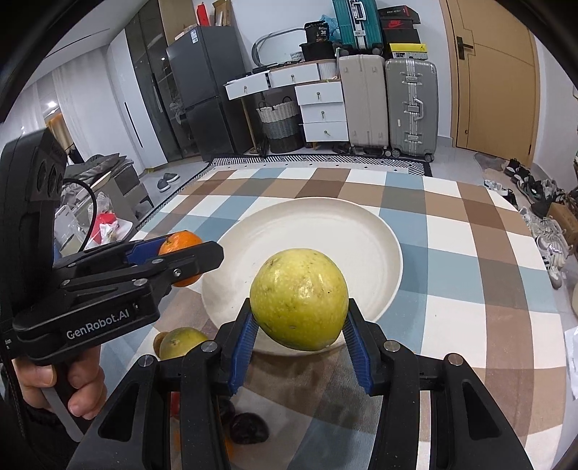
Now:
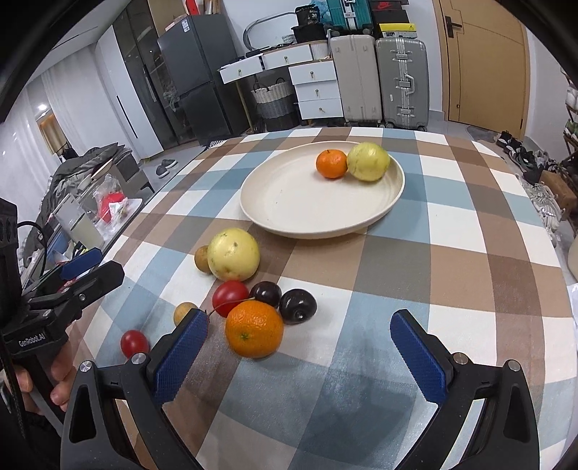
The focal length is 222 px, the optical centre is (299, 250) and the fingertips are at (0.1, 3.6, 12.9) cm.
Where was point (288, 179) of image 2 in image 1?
[264, 243]
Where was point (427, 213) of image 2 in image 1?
[424, 313]
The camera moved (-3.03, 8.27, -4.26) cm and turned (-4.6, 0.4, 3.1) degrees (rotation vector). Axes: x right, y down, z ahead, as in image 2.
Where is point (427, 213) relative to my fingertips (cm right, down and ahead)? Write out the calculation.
Same point in image 1: (424, 313)
Lens distortion: too large to triangulate
Estimated depth ≈ 23.1 cm
Right of the camera ≈ 15.2 cm
Down from the camera ≈ -4.4 cm
From the fingertips = (right, down, depth) - fingertips = (15.2, -4.4, 23.1) - (0.1, 3.6, 12.9) = (15.1, -8.0, 10.2) cm
Between the fingers? no
